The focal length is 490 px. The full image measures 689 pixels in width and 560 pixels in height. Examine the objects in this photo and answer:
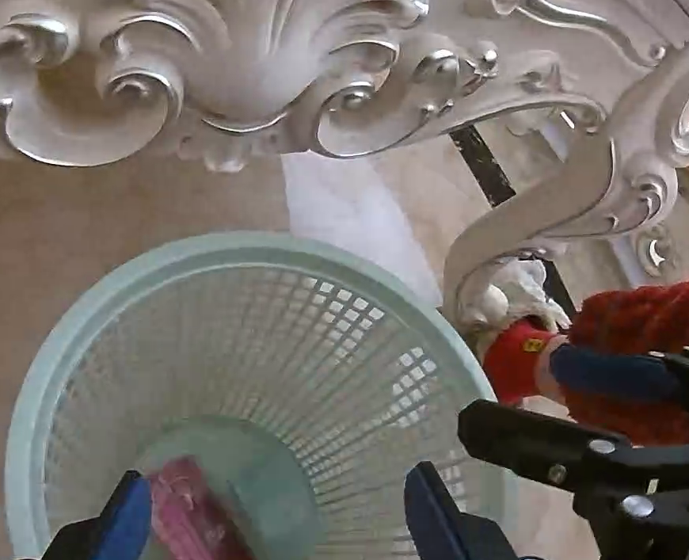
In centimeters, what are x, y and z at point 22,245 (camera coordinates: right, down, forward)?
(-32.7, -4.8, 42.4)

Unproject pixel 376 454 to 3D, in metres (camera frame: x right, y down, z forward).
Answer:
(0.024, 0.120, 0.325)

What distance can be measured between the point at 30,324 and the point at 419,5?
41.7 centimetres

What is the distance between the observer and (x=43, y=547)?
13.6cm

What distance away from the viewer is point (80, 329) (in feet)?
0.614

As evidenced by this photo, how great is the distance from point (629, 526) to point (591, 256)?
0.910 metres

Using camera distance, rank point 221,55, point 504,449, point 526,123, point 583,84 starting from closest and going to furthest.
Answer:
point 504,449, point 221,55, point 583,84, point 526,123

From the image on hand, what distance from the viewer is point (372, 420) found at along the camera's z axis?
0.323 meters

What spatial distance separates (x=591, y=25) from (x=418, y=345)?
0.723 feet

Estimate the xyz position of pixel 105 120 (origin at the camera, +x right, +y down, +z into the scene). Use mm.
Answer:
(-88, -65, 165)

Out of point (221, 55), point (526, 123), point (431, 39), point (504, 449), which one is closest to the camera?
point (504, 449)

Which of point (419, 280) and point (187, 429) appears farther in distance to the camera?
point (419, 280)

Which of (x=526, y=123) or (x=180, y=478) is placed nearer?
(x=180, y=478)

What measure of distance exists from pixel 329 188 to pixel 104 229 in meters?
0.293

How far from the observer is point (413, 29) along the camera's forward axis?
187 mm

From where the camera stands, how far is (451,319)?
0.570 m

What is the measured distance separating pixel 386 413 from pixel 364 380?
0.026 meters

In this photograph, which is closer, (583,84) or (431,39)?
(431,39)

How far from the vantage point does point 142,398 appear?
299 millimetres

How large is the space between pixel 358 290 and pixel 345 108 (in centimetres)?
10.5

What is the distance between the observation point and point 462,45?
210 mm

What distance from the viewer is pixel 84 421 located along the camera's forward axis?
0.215 metres

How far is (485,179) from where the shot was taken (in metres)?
0.827
